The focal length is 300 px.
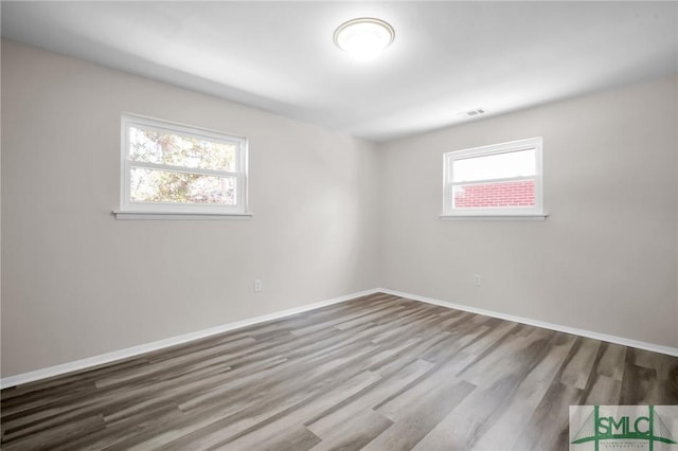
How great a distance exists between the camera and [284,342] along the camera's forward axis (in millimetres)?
2834

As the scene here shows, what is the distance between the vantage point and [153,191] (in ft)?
9.05

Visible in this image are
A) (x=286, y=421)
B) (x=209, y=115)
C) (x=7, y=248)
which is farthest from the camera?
(x=209, y=115)

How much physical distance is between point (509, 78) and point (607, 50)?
25.8 inches

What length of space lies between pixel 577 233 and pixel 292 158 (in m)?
3.27

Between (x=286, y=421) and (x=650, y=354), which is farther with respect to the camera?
(x=650, y=354)

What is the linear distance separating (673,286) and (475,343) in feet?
5.75

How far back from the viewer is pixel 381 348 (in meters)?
2.69

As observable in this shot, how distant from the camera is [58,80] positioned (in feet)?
7.42

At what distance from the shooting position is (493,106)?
3.29 metres

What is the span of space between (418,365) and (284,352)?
45.6 inches

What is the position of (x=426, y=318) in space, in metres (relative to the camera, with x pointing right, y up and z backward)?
(1.05, -1.11, -3.54)

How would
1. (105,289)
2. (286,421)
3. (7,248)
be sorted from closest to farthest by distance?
1. (286,421)
2. (7,248)
3. (105,289)

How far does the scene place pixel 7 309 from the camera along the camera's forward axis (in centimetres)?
207

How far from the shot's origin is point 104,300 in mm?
2445

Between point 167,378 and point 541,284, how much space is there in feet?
12.2

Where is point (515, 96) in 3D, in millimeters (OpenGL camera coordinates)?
(1809, 1320, -3027)

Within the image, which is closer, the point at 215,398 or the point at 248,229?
the point at 215,398

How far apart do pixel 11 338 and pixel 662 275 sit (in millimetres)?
5233

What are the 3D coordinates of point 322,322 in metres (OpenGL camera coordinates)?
(-0.19, -1.11, -3.39)

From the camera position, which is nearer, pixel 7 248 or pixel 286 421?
pixel 286 421

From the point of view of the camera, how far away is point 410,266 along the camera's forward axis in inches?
177

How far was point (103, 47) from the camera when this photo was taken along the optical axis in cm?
219
